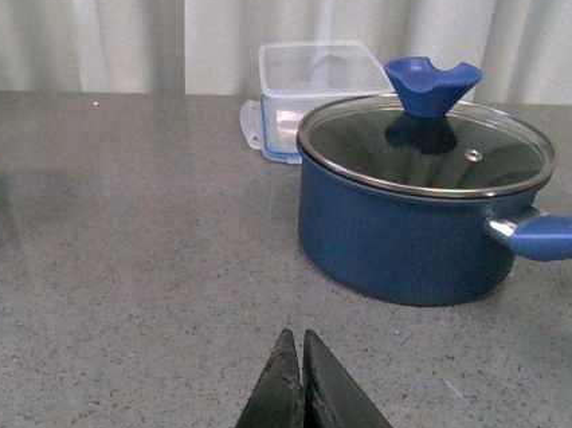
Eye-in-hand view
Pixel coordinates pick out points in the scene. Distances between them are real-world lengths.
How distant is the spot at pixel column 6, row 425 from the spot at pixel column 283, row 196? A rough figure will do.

My estimate is 29 cm.

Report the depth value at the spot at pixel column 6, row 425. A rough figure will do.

I'd estimate 25 cm.

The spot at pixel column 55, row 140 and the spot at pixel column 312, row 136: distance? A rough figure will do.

Around 35 cm.

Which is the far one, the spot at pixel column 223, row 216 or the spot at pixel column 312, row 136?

My answer is the spot at pixel column 223, row 216.

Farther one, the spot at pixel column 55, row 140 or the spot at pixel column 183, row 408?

That's the spot at pixel column 55, row 140.

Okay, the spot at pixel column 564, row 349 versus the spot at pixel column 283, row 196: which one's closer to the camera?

That's the spot at pixel column 564, row 349.

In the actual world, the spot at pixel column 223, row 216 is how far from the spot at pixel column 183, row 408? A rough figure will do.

That's roughly 20 cm.

